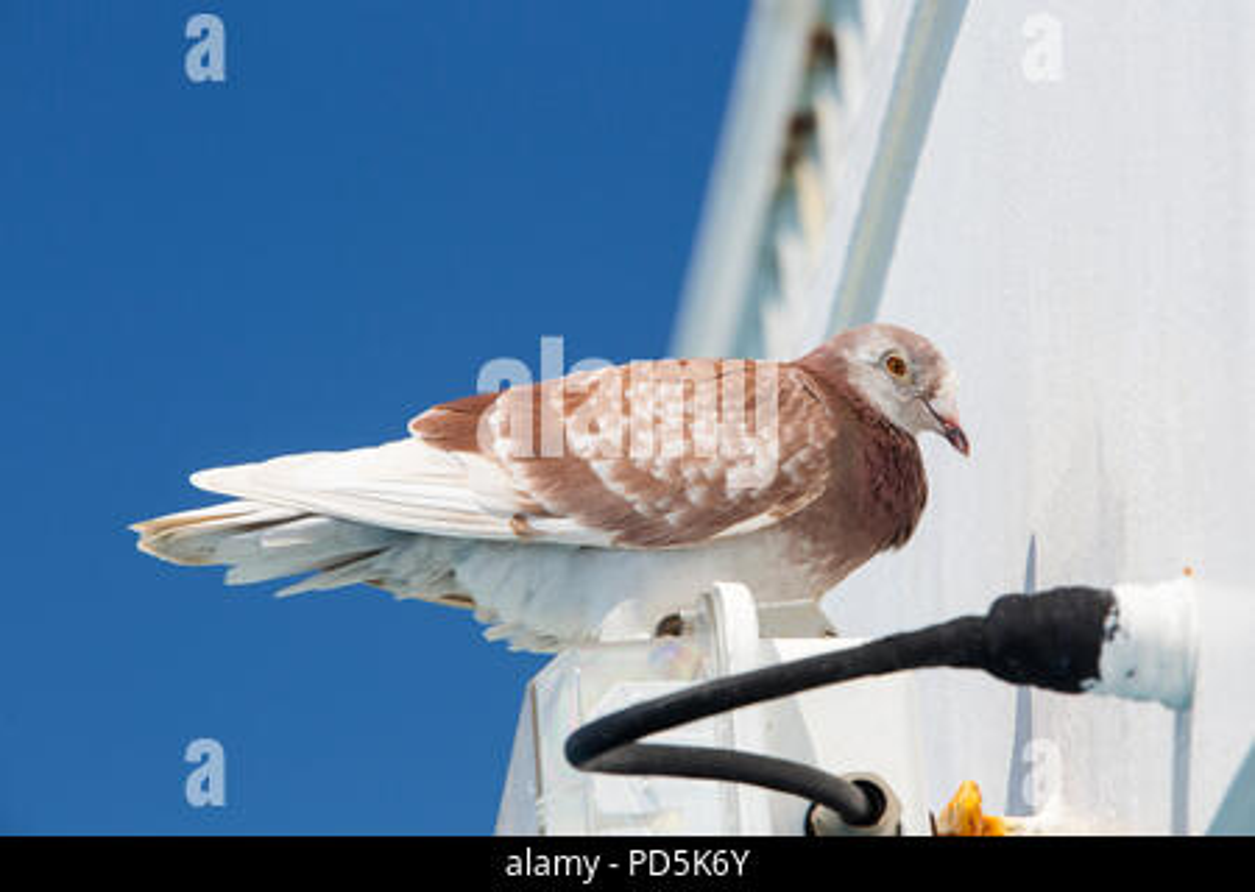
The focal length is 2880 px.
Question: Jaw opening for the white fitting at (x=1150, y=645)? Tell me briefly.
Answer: 1.8in wide.

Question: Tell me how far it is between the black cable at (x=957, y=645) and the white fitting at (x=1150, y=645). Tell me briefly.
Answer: My estimate is 3.4in.

